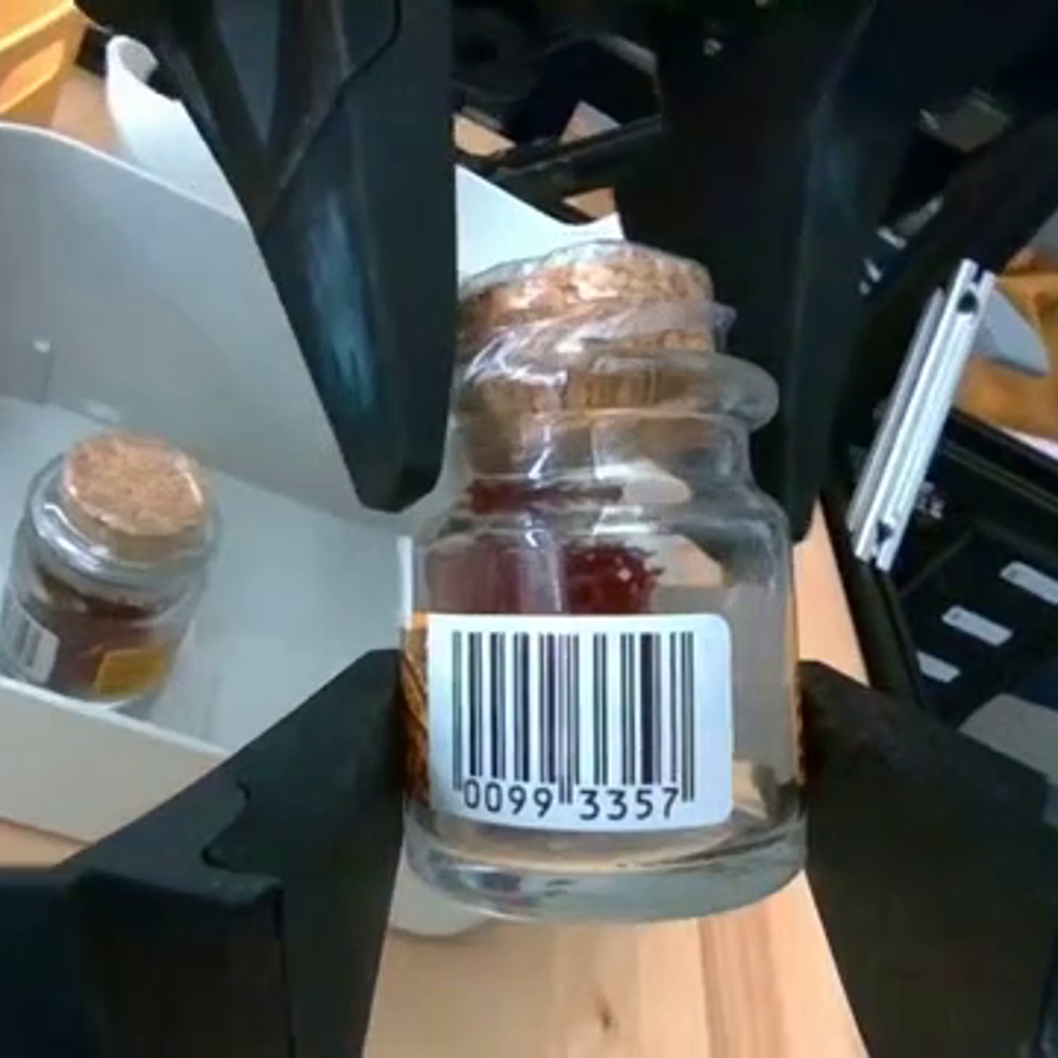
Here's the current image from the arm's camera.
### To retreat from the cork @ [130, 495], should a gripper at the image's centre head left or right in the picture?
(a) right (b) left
(a) right

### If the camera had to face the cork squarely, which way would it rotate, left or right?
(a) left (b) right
(a) left

